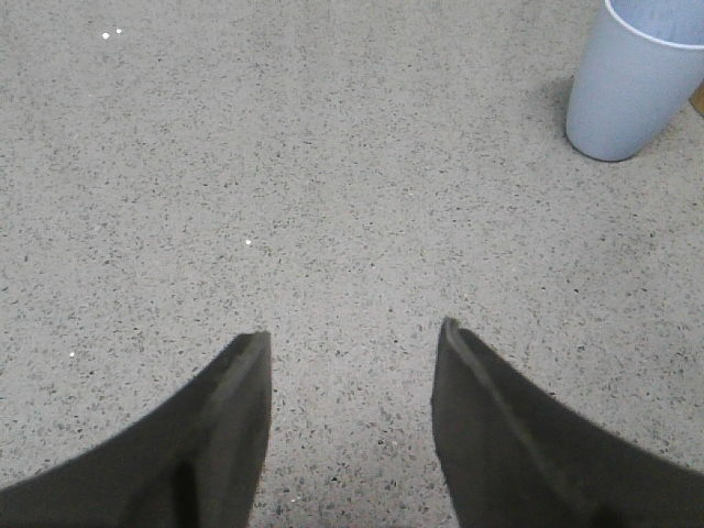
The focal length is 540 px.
Input: In this picture, how far from the camera is the surface at <138, 248>?
Output: ~33.7cm
Input: How far does the camera sit from the surface at <664, 233>?
Output: ~35.6cm
Input: Give me the depth of the surface at <535, 199>.
Output: ~36.9cm
Input: is the surface at <437, 243> nearer to camera compared to the surface at <523, 88>
Write 1 for yes and 0 for no.
Output: 1
Input: I want to know how far the surface at <624, 327> is from the camera.
Output: ~31.6cm
Input: How much distance separates the camera from the surface at <134, 194>?
Output: ~36.1cm
